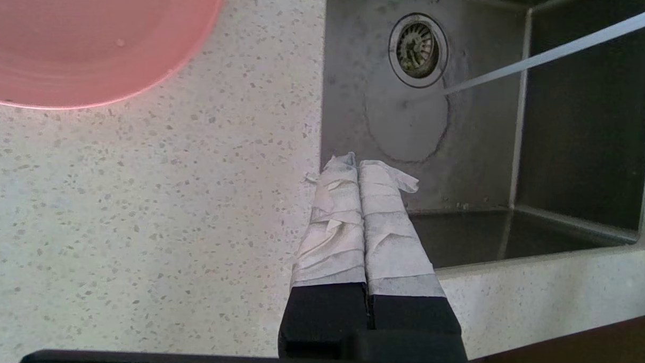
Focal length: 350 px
Operator: Estimate how far from the lens point 553,95 is. Measure in centimeters.
Robot: 60.2
Operator: How far would I have to move to get from point 286,154 to point 553,95 in a straight line in centimeters?
Robot: 55.9
Operator: Which is nearer to us in this shot, point 115,140 or point 286,154?
Robot: point 115,140
Operator: Estimate the distance from the camera to point 187,163. Measure in centimeters.
Robot: 24.2
Operator: What distance is there between point 187,163 and point 225,158 in centimeters?
Robot: 2.6
